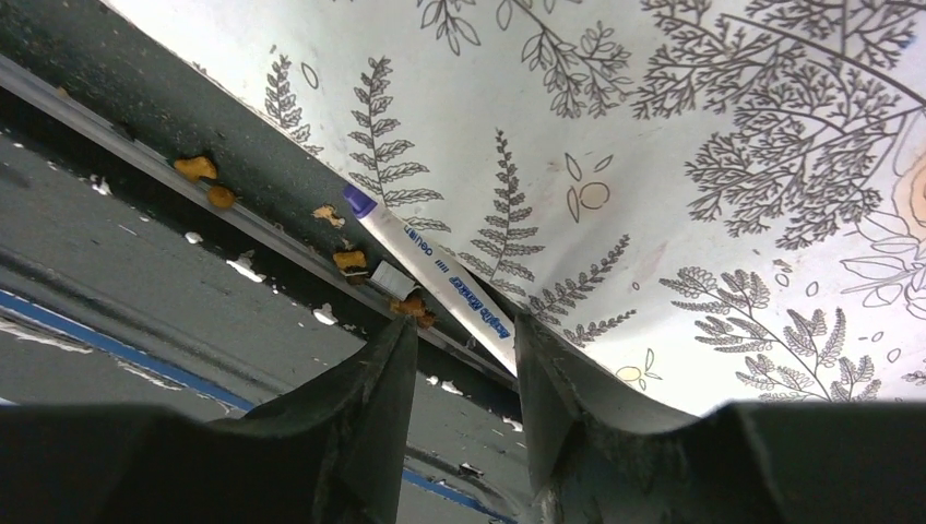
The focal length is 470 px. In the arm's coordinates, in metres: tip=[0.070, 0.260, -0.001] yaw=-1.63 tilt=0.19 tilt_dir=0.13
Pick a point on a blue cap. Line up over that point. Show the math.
Blue cap: pixel (361, 202)
Spot straight below the gripper: (464, 323)
Gap right in the image ≈ -0.027 m
Gap up in the image ≈ 0.044 m
Image right, in the arm's axes = (cos(yaw), sin(yaw)) = (cos(-1.63), sin(-1.63)) = (-0.059, -0.998)
Image up, in the arm's axes = (-sin(yaw), cos(yaw)) = (0.998, -0.059)
Move = gap right × image right + gap up × image up = -0.027 × (-0.059, -0.998) + 0.044 × (0.998, -0.059) = (0.046, 0.024) m
Goal = tip + move = (0.070, 0.260) + (0.046, 0.024) = (0.116, 0.284) m
Length of the move = √(0.046² + 0.024²) = 0.052 m
Lined up before moving (within 0.02 m)? 0.052 ≥ 0.02, so no
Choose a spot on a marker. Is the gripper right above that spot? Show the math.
Marker: pixel (438, 272)
Spot straight below the gripper: (464, 323)
Gap right in the image ≈ -0.007 m
Gap up in the image ≈ 0.021 m
Image right, in the arm's axes = (cos(yaw), sin(yaw)) = (cos(-1.63), sin(-1.63)) = (-0.059, -0.998)
Image up, in the arm's axes = (-sin(yaw), cos(yaw)) = (0.998, -0.059)
Move = gap right × image right + gap up × image up = -0.007 × (-0.059, -0.998) + 0.021 × (0.998, -0.059) = (0.021, 0.006) m
Goal = tip + move = (0.070, 0.260) + (0.021, 0.006) = (0.091, 0.266) m
Length of the move = √(0.021² + 0.006²) = 0.022 m
Lined up (within 0.02 m)? 0.022 ≥ 0.02, so no
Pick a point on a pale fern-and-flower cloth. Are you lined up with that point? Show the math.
Pale fern-and-flower cloth: pixel (651, 153)
Spot straight below the gripper: (464, 323)
Gap right in the image ≈ 0.042 m
Gap up in the image ≈ 0.062 m
Image right, in the arm's axes = (cos(yaw), sin(yaw)) = (cos(-1.63), sin(-1.63)) = (-0.059, -0.998)
Image up, in the arm's axes = (-sin(yaw), cos(yaw)) = (0.998, -0.059)
Move = gap right × image right + gap up × image up = 0.042 × (-0.059, -0.998) + 0.062 × (0.998, -0.059) = (0.059, -0.046) m
Goal = tip + move = (0.070, 0.260) + (0.059, -0.046) = (0.129, 0.214) m
Length of the move = √(0.059² + (-0.046)²) = 0.075 m
Lined up (within 0.02 m)? 0.075 ≥ 0.02, so no
